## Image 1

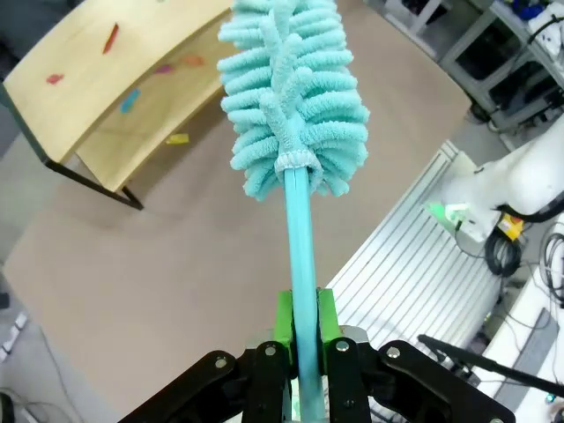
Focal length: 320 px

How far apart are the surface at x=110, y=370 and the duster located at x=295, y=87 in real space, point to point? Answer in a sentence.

Going straight from the surface at x=110, y=370 to the duster located at x=295, y=87 covers 28.6 in.

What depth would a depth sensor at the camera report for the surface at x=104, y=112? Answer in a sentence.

Measured from the camera, the surface at x=104, y=112 is 12.4 in away.

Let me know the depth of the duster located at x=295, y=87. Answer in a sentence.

From the lens, the duster located at x=295, y=87 is about 4.6 in away.

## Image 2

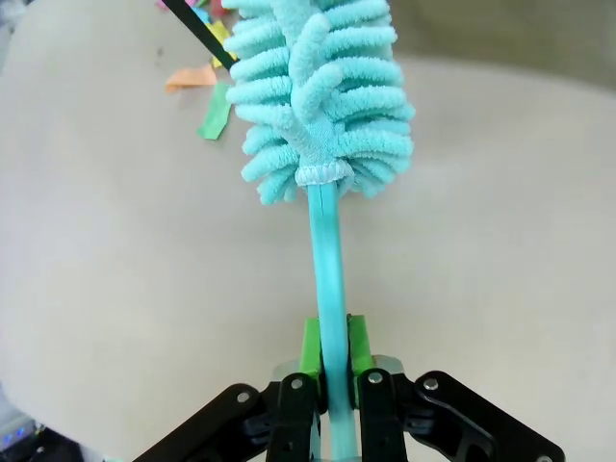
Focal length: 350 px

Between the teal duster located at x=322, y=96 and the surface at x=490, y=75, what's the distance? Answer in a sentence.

Going straight from the teal duster located at x=322, y=96 to the surface at x=490, y=75 covers 8.4 in.

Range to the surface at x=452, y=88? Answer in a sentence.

Looking through the camera, the surface at x=452, y=88 is about 9.5 in away.

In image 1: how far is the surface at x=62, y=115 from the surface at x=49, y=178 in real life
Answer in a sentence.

The surface at x=49, y=178 and the surface at x=62, y=115 are 57.5 in apart.

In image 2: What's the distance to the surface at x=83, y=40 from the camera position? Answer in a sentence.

Looking through the camera, the surface at x=83, y=40 is about 11.3 in away.

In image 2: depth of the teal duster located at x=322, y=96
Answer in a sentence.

From where the picture was taken, the teal duster located at x=322, y=96 is about 4.0 in away.

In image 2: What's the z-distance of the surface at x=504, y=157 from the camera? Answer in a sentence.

As far as I can tell, the surface at x=504, y=157 is 9.3 in from the camera.

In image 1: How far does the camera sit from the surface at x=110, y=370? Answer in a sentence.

The camera's distance to the surface at x=110, y=370 comes out to 23.0 in.

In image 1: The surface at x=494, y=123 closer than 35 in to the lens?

nope

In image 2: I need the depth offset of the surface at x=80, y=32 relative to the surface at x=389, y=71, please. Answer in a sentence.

Relative to the camera, the surface at x=80, y=32 is deeper than the surface at x=389, y=71 by 7.2 in.

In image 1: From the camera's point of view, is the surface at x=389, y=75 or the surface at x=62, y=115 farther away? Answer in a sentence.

Of the surface at x=62, y=115 and the surface at x=389, y=75, the one with the larger depth is the surface at x=389, y=75.

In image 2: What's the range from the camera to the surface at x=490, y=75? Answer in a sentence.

Along the camera's viewing axis, the surface at x=490, y=75 is 9.3 in out.

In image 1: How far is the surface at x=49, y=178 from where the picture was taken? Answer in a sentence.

The surface at x=49, y=178 appears at a camera distance of 54.2 in.

